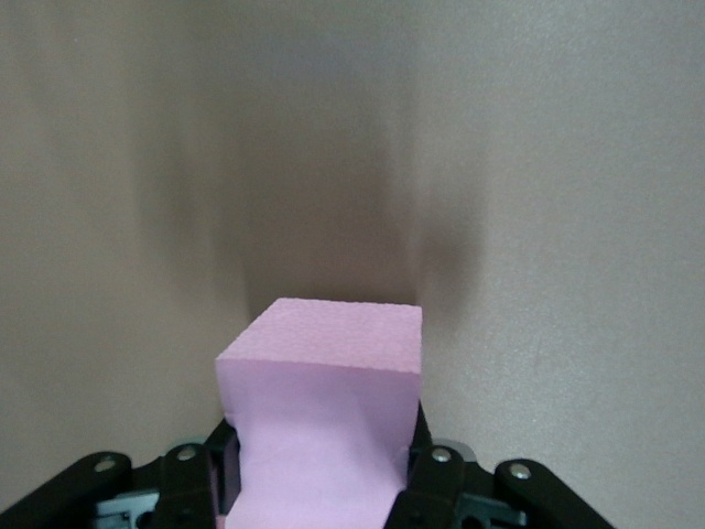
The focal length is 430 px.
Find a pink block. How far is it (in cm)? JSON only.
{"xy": [320, 380], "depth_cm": 11.6}
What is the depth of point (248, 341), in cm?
12.9
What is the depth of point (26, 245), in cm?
20.5
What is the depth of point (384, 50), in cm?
15.9
